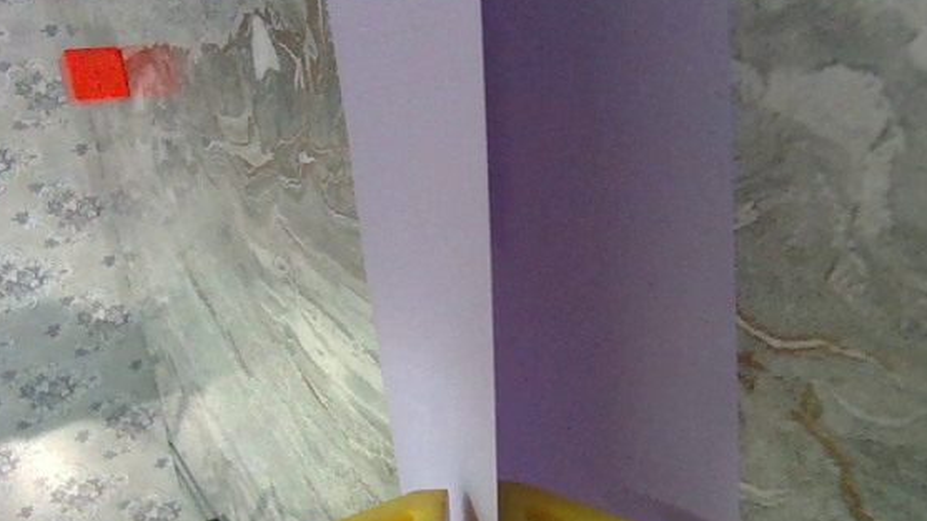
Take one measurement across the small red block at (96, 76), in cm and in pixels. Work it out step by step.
Actual size ≈ 3.0 cm
Endpoints: (95, 49), (97, 101)
Size in the image = √((97 - 95)² + (101 - 49)²) = 52 px
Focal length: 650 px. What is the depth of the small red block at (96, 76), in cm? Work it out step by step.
Distance = focal length · actual size / size in the image = 650 · 3.0 / 52 = 37.5 cm
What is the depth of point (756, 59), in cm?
6.9
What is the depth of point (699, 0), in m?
0.07
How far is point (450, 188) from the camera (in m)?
0.12
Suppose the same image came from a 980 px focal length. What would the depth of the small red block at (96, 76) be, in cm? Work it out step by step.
Distance = focal length · actual size / size in the image = 980 · 3.0 / 52 = 56.5 cm
